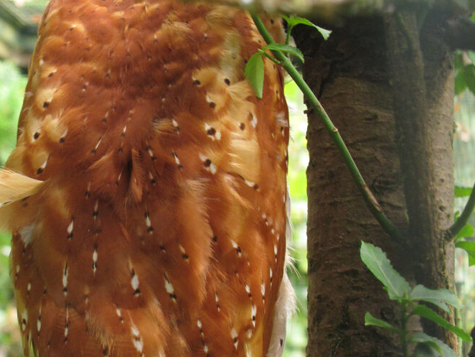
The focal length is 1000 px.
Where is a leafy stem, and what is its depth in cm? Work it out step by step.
Position in the image: (333, 134)
Edges: (253, 13), (399, 240)
Apparent size = sqrt((399 - 253)^2 + (240 - 13)^2) = 270 px
Actual size ≈ 10.1 cm
Distance = focal length * actual size / apparent size = 1000 * 10.1 / 270 = 37.4 cm
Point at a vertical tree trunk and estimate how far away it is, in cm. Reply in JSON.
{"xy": [353, 289], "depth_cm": 43.4}
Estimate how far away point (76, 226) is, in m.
0.414
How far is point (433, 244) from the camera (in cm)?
39.9
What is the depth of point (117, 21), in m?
0.438
